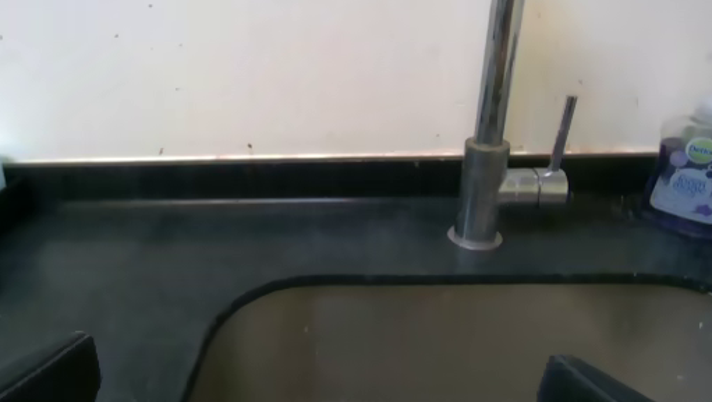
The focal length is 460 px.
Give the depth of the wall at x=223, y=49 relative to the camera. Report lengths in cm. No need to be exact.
It's 45 cm away.
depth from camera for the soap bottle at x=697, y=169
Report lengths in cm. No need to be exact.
Looks like 42 cm.
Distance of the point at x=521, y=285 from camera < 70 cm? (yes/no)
yes
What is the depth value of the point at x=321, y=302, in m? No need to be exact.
Roughly 0.36 m.
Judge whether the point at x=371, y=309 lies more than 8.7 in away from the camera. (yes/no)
yes
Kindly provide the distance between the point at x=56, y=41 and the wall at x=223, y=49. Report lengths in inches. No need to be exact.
They're about 7 in apart.
